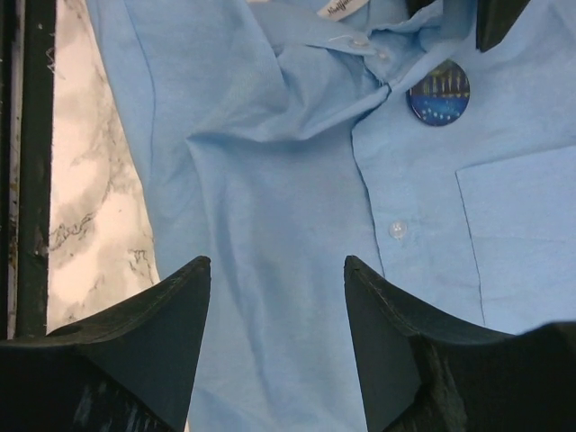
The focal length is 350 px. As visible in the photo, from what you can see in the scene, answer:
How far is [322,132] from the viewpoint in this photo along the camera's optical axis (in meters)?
0.233

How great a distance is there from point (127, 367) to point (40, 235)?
244mm

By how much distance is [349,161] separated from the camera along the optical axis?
23.8cm

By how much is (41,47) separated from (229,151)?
0.170 m

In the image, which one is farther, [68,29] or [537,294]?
[68,29]

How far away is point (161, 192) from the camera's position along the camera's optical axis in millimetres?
222

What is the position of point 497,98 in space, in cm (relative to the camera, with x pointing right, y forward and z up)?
(13.8, 23.4, 8.0)

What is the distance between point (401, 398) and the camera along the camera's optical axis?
0.071 metres

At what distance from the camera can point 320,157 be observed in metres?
0.235

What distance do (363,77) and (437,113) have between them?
0.057 m

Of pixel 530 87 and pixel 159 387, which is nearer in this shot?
pixel 159 387

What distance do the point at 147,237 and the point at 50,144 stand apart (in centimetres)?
10.0

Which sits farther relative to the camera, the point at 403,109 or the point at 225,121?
the point at 403,109

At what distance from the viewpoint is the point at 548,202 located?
0.228 metres

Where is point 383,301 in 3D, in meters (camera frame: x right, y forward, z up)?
(0.025, 0.093, -0.022)

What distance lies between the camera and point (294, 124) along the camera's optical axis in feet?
0.694

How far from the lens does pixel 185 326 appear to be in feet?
0.373

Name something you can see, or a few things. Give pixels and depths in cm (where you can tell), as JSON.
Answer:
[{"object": "collar", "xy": [359, 46]}, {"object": "brooch", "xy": [438, 93], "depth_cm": 23.2}, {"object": "shirt", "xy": [271, 180]}, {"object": "pocket", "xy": [523, 233], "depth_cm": 22.8}]
